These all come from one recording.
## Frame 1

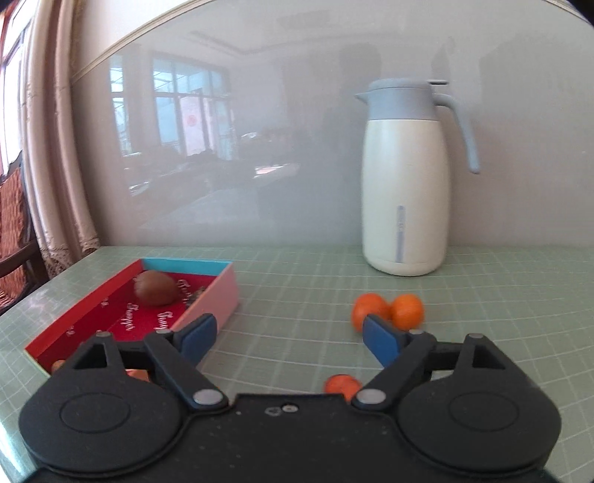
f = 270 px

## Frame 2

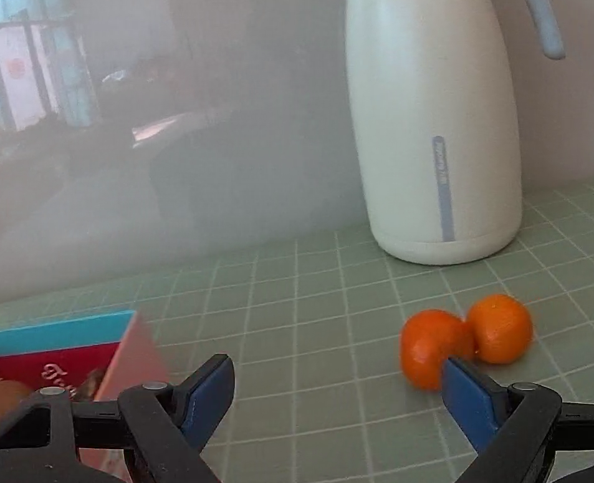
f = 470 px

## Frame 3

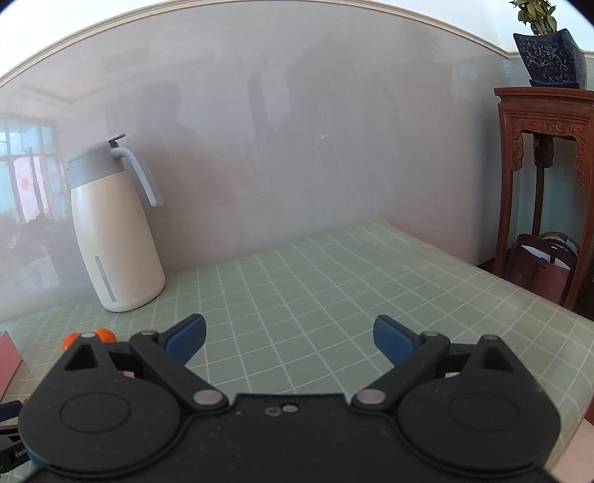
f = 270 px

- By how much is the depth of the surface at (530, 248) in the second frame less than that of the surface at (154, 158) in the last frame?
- 0.106 m
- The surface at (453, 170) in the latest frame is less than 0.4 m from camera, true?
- No
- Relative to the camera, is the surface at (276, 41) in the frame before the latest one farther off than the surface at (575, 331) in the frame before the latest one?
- Yes
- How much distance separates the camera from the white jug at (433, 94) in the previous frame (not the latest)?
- 0.285 m
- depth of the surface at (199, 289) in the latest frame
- 0.413 m
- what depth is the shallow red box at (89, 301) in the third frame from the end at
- 0.280 m
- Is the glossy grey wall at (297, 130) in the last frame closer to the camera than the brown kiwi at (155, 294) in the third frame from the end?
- No
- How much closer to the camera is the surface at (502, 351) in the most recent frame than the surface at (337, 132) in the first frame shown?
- 0.354 m
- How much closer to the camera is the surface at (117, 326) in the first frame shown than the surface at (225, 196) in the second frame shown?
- 0.140 m
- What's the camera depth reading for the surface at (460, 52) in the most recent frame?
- 0.551 m
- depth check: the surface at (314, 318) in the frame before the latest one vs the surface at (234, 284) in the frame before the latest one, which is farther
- The surface at (234, 284) in the frame before the latest one
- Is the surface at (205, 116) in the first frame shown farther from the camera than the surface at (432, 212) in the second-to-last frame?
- Yes
